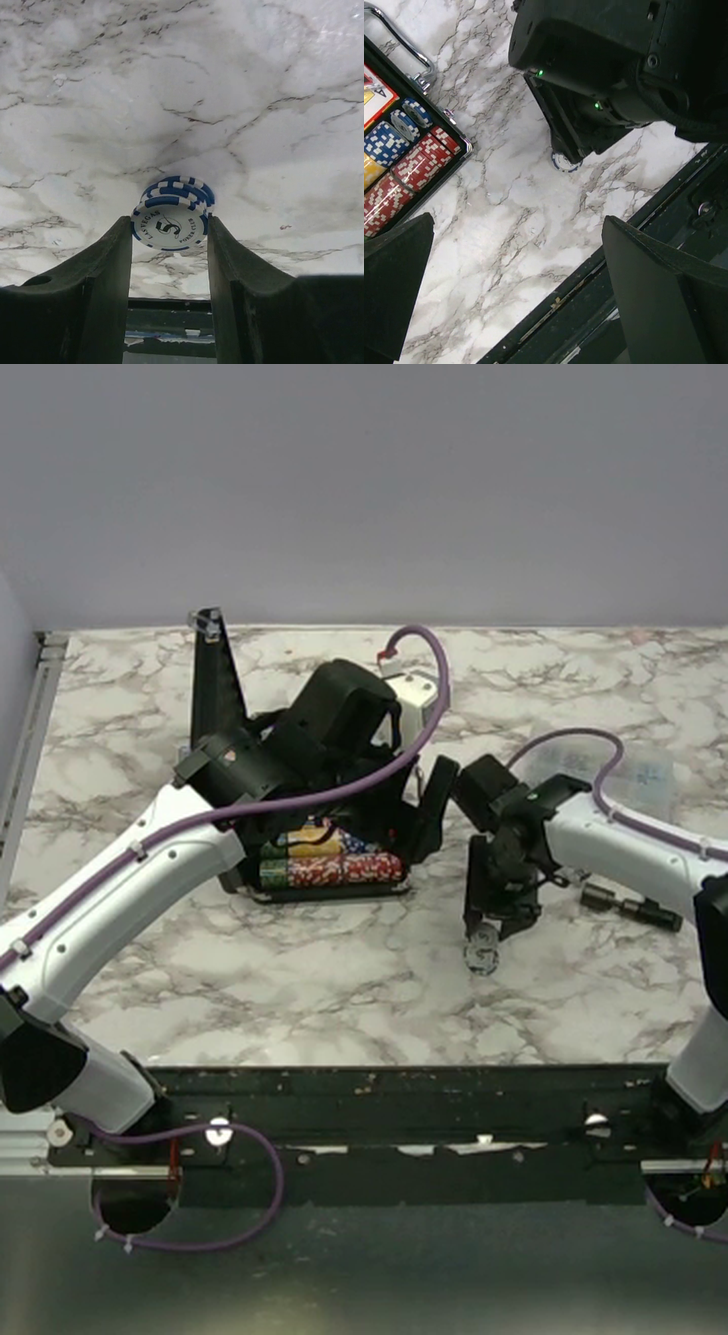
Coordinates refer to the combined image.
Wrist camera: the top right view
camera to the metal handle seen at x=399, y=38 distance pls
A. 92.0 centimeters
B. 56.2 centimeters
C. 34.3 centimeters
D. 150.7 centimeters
C. 34.3 centimeters

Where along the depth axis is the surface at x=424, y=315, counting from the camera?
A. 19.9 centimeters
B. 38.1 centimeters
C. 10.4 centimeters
B. 38.1 centimeters

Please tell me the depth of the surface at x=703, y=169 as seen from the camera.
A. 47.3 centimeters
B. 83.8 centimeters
A. 47.3 centimeters

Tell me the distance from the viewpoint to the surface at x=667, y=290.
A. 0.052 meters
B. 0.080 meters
B. 0.080 meters

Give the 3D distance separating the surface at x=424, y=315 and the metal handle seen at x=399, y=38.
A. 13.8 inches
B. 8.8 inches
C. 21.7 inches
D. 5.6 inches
A. 13.8 inches

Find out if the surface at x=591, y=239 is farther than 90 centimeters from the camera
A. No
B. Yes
A. No

